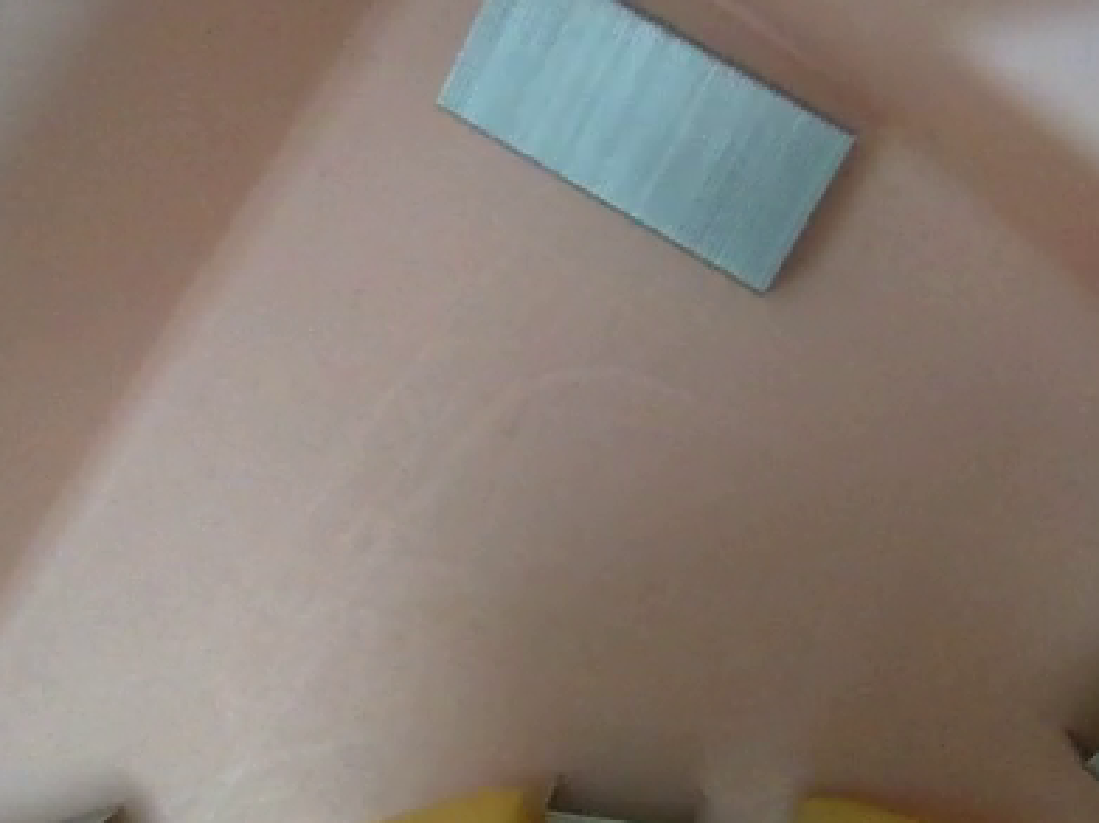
Operator: Tell me the distance from the viewpoint to the silver bar @ <586, 85>. Tell me briefly.
Robot: 0.075 m or so.
Operator: How long does the silver bar @ <586, 85> measure from end to end? Tell me briefly.
Robot: Best guess, 0.026 m.
Operator: Set the gripper width for the silver bar @ <586, 85>: how wide is it? Tell me briefly.
Robot: 0.012 m
